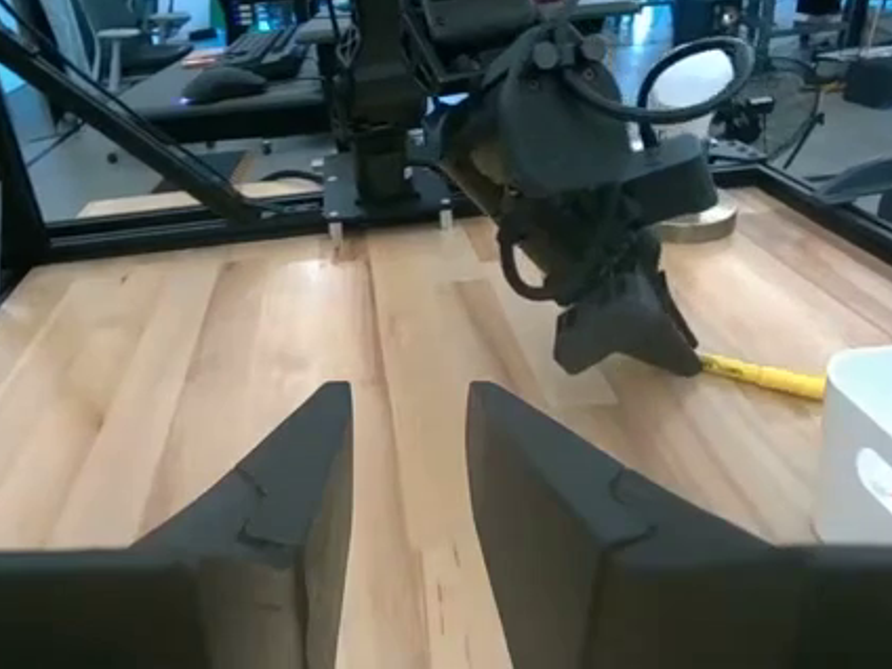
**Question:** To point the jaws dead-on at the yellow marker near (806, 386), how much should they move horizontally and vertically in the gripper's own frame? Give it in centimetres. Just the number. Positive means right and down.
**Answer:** (24.8, 12.8)

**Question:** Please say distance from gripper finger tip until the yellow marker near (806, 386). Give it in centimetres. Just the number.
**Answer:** 37.3

